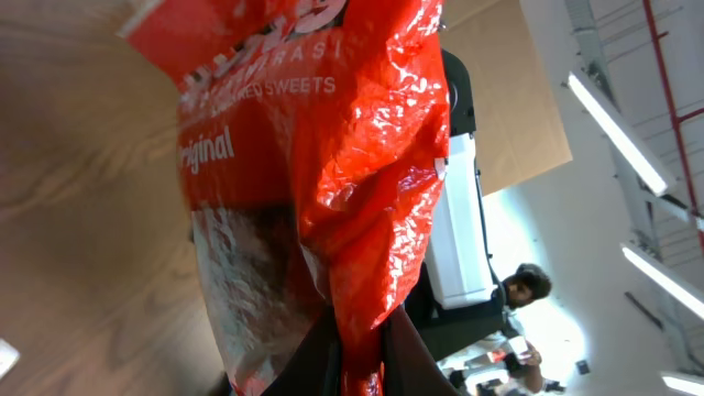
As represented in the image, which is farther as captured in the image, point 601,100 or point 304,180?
point 601,100

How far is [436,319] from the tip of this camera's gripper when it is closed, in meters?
0.270

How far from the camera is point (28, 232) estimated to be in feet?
1.407

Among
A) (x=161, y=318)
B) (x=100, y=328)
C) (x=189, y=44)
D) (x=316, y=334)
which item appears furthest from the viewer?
(x=161, y=318)

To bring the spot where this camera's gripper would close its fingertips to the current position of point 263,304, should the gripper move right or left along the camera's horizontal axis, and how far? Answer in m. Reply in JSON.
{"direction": "left", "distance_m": 0.031}

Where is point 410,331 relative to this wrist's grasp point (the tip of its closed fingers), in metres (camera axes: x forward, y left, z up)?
(-0.019, -0.013, 0.005)

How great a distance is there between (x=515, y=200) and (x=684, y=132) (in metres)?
1.402

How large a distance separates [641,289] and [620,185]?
117.2cm

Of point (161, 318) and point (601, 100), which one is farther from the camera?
point (601, 100)

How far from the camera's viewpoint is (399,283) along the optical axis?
0.283 feet

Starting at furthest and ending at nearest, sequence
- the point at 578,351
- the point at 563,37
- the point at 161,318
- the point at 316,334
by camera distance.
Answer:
the point at 578,351
the point at 563,37
the point at 161,318
the point at 316,334

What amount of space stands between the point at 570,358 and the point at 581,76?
3.033m

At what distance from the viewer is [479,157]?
919 mm

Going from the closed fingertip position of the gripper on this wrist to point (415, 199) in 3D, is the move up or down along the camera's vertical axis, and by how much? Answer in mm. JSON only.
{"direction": "up", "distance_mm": 33}

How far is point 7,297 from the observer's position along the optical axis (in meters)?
0.385

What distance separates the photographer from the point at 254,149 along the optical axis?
112mm

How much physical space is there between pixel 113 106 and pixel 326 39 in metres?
0.711

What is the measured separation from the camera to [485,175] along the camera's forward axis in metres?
0.928

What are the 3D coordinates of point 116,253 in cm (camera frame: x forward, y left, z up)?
(52.5, 35.5, -8.2)

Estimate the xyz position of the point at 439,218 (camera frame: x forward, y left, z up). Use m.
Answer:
(0.294, -0.069, -0.016)

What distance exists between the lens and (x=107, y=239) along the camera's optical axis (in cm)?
52.1

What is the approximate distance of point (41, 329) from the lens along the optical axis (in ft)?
1.311

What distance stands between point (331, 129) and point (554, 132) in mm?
950

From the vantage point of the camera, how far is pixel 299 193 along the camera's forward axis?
0.291 feet

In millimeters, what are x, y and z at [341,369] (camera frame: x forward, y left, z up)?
(81, 3, -39)

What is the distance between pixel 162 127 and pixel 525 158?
2.803 ft
